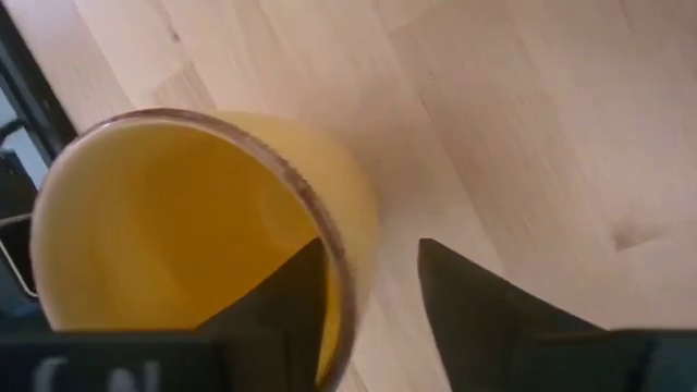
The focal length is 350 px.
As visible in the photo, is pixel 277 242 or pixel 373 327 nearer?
pixel 277 242

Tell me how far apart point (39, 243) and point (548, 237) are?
0.18 meters

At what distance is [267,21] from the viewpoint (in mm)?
156

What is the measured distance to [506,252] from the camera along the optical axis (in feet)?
0.51

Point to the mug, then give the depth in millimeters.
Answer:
(163, 218), 120 millimeters

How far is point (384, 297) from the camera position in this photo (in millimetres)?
177

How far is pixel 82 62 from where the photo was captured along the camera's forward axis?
0.19m

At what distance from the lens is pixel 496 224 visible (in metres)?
0.15

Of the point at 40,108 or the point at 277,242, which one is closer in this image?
the point at 277,242

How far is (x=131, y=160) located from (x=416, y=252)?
0.401ft

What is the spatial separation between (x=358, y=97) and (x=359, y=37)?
0.98 inches

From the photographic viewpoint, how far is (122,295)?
0.340ft

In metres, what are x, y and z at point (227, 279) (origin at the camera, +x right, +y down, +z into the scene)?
(-0.047, 0.033, 0.132)

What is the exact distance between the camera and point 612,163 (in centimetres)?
13.7

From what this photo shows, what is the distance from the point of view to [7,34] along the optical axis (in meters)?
0.20

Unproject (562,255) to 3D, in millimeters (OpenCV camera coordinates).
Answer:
(93, 27, 150)

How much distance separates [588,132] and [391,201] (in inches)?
3.32
